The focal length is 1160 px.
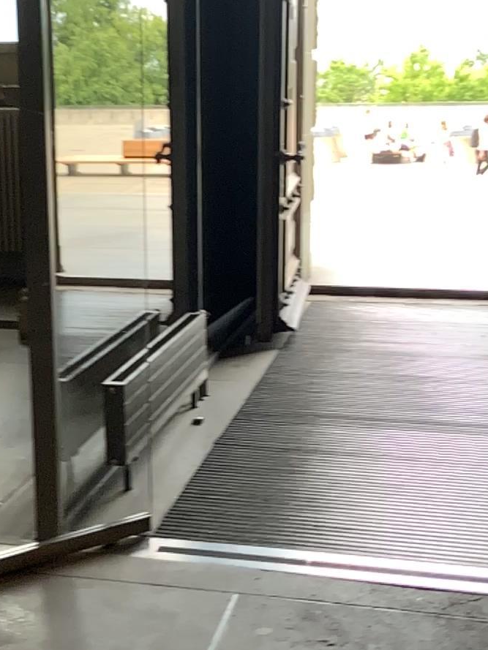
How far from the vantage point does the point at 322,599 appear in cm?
315

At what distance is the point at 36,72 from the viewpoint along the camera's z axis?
3192mm

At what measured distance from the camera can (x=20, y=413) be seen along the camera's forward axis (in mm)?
4669

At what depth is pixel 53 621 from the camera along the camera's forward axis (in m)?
3.02

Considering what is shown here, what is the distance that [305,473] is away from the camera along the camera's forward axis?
13.5ft

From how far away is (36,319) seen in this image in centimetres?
336

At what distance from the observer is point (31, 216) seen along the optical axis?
3307 millimetres

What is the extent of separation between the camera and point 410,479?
13.3ft

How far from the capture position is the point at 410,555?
11.2ft
